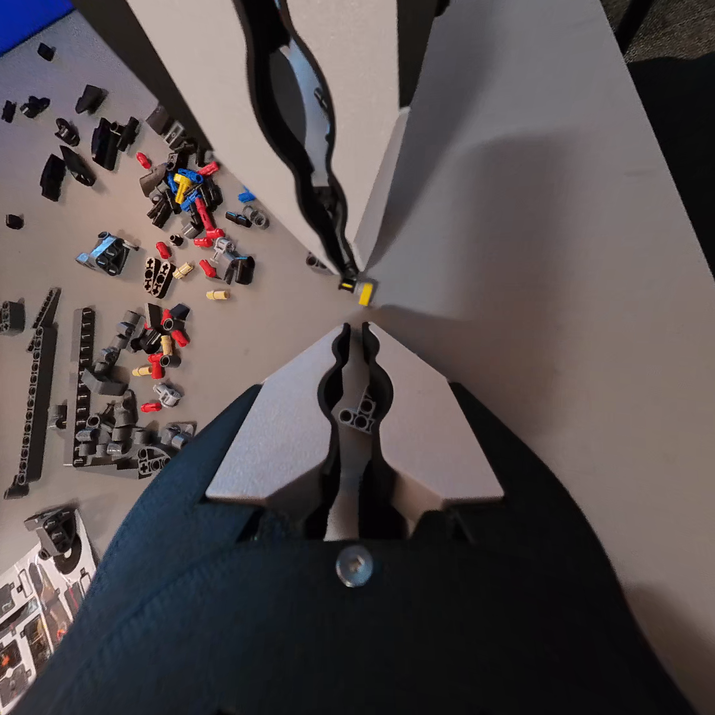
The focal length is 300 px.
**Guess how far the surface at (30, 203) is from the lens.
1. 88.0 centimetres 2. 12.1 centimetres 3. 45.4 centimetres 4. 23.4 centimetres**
4

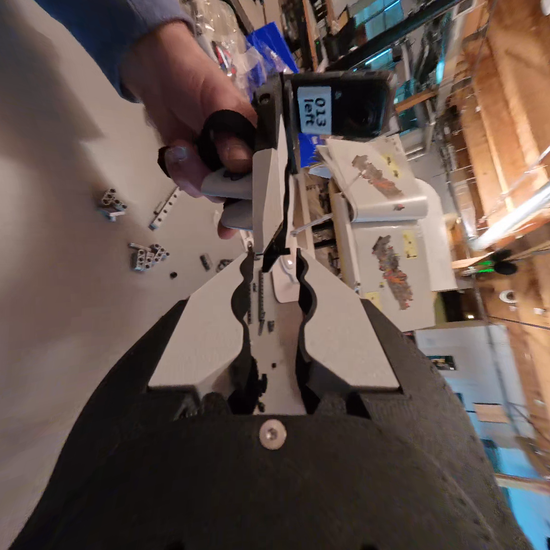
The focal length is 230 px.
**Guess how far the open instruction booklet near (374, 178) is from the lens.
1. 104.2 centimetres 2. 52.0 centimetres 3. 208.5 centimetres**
2

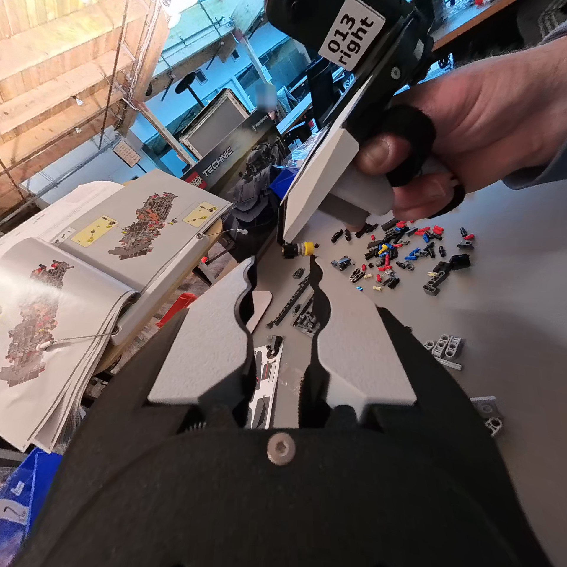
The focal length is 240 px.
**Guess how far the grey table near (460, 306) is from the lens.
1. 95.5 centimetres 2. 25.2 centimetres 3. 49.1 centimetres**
2

